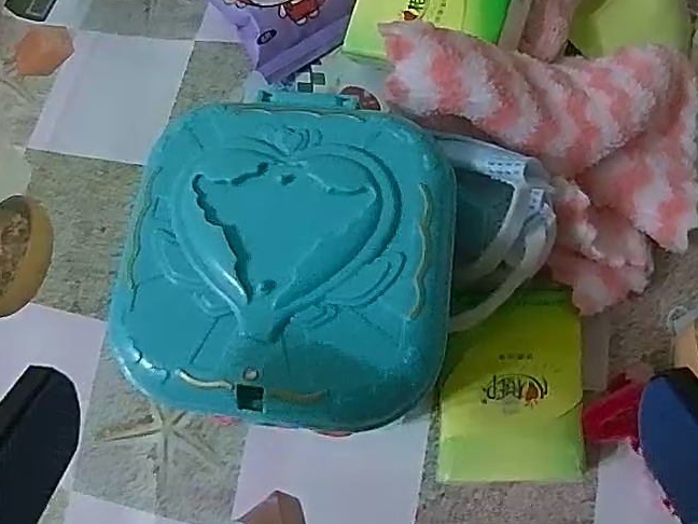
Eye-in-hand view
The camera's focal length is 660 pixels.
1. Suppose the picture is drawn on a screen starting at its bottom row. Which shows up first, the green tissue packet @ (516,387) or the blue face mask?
the green tissue packet
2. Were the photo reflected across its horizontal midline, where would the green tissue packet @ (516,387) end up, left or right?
right
